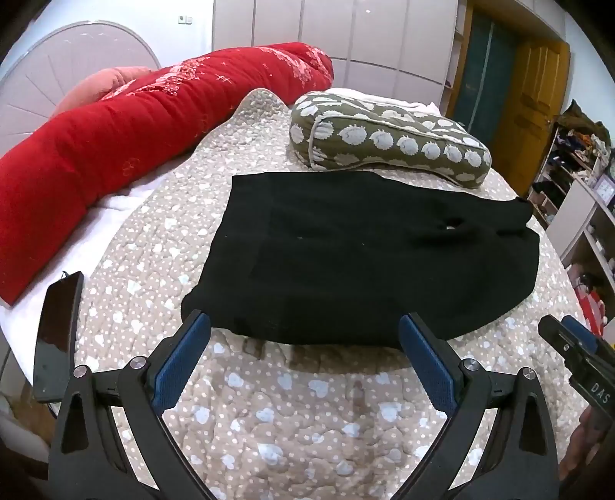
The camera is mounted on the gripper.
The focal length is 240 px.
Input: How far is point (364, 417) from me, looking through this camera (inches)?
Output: 5.5
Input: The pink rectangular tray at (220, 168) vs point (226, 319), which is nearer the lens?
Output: Not visible
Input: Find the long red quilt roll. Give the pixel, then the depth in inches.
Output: (115, 146), 9.8 inches
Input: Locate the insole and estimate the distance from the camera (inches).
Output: Not in the image
